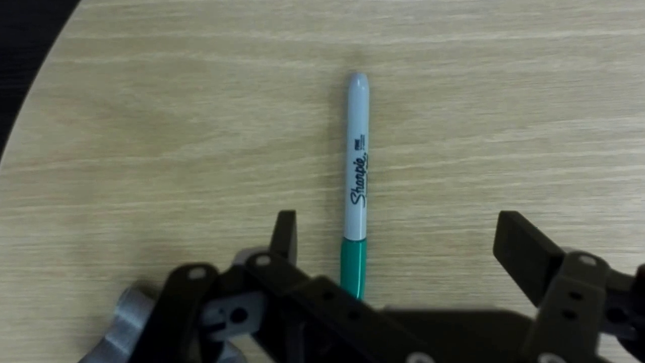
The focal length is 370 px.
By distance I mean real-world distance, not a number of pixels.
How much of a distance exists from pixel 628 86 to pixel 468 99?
7.5 cm

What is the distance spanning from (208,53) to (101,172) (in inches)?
3.67

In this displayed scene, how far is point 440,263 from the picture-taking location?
210 millimetres

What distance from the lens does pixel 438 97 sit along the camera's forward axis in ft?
0.61

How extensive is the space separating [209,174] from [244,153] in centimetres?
2.4

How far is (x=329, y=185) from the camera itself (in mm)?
203

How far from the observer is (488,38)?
17.8cm

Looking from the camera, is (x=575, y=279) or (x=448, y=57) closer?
(x=575, y=279)

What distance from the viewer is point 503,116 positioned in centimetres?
18.7

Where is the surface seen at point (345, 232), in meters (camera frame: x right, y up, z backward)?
(0.011, -0.028, -0.204)

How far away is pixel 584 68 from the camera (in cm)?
17.8

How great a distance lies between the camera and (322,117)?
194 mm

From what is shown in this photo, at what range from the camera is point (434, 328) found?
3.48 inches

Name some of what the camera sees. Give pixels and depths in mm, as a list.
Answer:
- marker (357,166): 193 mm

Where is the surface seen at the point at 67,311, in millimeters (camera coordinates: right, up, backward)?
(-165, -82, -236)

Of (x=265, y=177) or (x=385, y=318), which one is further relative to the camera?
(x=265, y=177)

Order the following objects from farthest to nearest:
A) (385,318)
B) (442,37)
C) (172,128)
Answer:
(172,128)
(442,37)
(385,318)

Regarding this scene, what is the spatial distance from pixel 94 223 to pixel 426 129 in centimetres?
19.7
